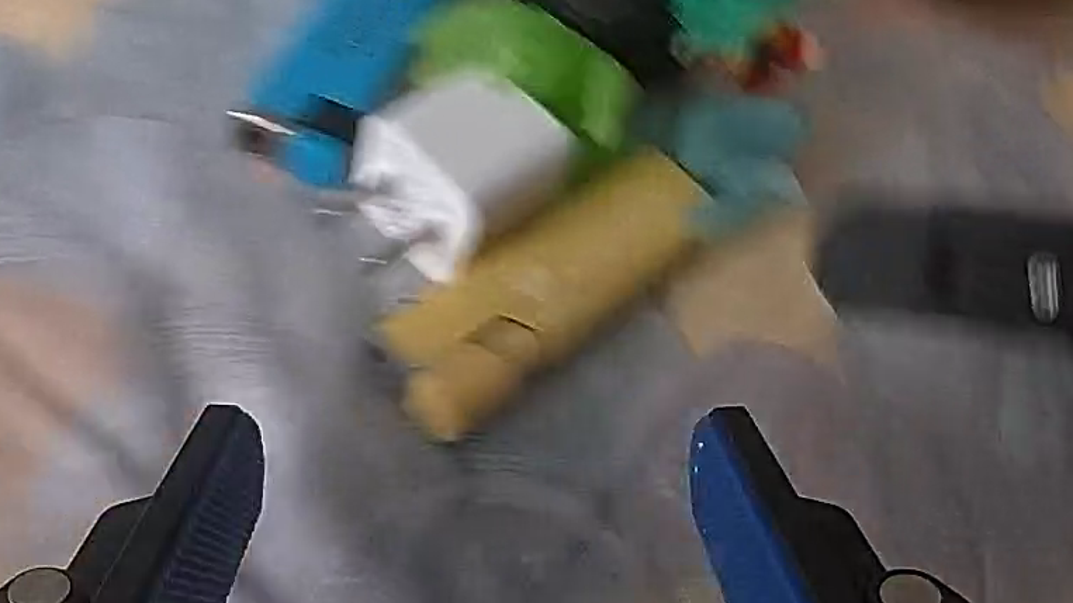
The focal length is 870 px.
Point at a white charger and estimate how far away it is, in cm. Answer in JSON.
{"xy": [464, 158], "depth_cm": 14.8}
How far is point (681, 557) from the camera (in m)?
0.139
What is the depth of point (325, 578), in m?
0.124
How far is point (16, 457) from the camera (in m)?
0.122
